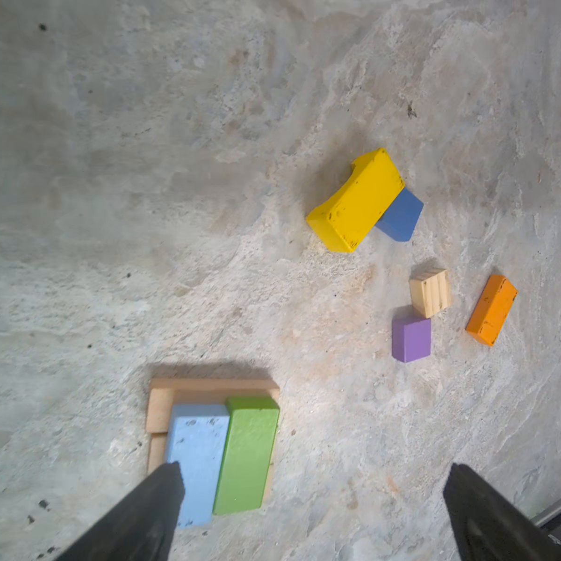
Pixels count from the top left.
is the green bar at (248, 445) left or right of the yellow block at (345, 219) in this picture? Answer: Left
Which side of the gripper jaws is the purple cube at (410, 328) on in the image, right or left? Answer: Right
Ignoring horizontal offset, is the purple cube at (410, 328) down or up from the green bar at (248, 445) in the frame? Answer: Up
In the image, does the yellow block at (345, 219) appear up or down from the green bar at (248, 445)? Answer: Up
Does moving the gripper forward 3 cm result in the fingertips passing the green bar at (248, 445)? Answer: No
